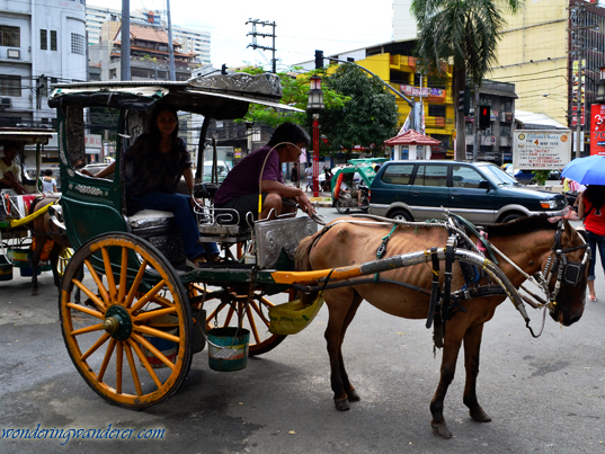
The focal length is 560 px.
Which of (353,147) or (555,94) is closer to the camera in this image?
(353,147)

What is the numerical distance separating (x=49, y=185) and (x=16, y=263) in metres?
7.97

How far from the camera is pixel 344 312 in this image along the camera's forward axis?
4.29 m

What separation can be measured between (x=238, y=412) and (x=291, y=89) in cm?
2474

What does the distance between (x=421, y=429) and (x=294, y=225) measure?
73.1 inches

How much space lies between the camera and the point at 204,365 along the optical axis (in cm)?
518

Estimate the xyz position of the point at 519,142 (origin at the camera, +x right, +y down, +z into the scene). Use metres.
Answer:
(8.30, -3.22, 21.30)

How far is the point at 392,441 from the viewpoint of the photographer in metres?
3.63

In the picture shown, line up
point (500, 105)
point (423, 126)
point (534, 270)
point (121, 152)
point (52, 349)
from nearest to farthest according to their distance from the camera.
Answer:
point (534, 270) < point (121, 152) < point (52, 349) < point (423, 126) < point (500, 105)

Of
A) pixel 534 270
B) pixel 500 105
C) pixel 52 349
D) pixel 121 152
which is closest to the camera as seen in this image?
pixel 534 270

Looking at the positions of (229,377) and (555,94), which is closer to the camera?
(229,377)

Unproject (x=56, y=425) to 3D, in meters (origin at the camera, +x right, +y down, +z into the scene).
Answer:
(-1.71, 1.38, 3.95)

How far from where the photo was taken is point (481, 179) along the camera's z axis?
544 inches

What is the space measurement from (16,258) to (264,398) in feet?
17.1

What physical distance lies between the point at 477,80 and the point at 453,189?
12410 millimetres

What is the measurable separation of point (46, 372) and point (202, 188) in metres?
2.21

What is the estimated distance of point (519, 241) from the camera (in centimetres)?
374

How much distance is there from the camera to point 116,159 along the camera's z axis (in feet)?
14.3

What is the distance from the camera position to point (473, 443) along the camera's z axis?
3595 millimetres

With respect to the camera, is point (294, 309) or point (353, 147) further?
point (353, 147)

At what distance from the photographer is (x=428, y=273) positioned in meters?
3.78

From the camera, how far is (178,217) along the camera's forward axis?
15.3ft

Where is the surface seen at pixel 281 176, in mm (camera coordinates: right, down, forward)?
(-181, -429, 4758)
